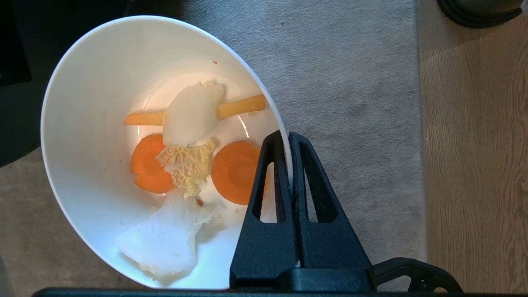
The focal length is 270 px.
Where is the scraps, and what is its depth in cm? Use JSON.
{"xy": [189, 161], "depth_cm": 14.9}
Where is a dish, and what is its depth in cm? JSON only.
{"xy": [95, 103], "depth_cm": 13.9}
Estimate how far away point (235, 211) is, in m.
0.16
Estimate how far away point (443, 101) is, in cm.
67.7
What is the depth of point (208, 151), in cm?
15.0
